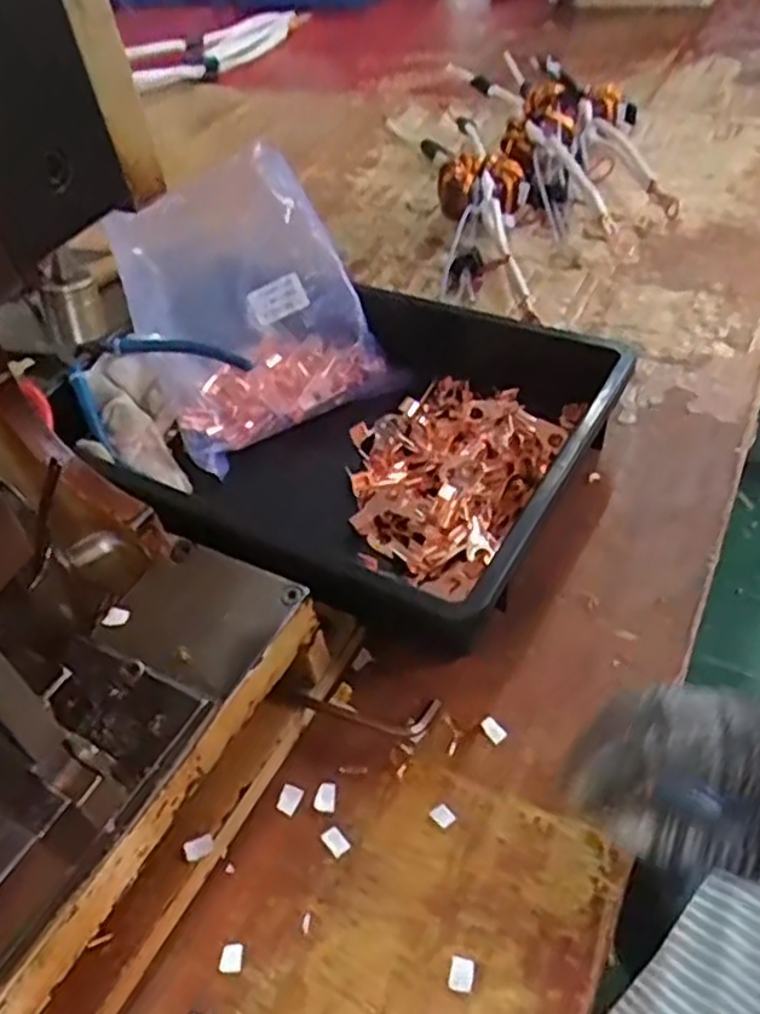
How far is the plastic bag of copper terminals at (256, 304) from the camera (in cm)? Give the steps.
Opposite edges: (176, 189), (301, 422)
Real size ≈ 19.9 cm
Size in pixels = √((301 - 176)² + (422 - 189)²) = 264 px
Focal length ≈ 810 px
Depth = focal length × real size / size in pixels = 810 × 19.9 / 264 = 61.1 cm
